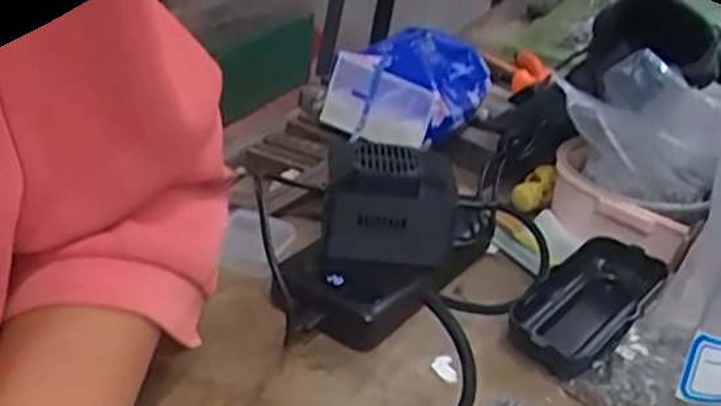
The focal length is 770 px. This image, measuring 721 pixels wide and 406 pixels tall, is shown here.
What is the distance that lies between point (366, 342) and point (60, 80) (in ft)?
0.71

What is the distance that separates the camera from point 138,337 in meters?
0.30

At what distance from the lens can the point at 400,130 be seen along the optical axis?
0.56m

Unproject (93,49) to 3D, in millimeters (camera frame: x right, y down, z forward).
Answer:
(-91, -52, 262)

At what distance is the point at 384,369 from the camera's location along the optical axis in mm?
413

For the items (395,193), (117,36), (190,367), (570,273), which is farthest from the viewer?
(570,273)

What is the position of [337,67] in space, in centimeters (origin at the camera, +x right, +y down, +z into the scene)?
(-1.7, -10.2, 57.9)

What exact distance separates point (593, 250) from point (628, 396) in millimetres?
117

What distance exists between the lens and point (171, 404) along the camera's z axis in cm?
37.1

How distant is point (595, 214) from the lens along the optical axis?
48.7 cm

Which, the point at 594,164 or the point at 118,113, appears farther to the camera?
the point at 594,164

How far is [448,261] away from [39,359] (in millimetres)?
252

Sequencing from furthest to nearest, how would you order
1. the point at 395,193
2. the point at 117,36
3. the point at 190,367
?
1. the point at 395,193
2. the point at 190,367
3. the point at 117,36

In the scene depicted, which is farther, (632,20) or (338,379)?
(632,20)

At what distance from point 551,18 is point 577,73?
0.47 metres

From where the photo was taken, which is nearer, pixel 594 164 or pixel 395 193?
pixel 395 193

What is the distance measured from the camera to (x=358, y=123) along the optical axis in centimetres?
57.0

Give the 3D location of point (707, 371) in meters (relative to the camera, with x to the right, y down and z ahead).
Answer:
(0.157, 0.076, 0.350)

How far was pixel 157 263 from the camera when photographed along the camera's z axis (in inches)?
12.34

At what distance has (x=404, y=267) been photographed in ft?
1.43

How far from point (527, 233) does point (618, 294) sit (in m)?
0.07

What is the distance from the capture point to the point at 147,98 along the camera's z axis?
27.8 cm

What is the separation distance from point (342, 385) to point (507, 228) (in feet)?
0.61
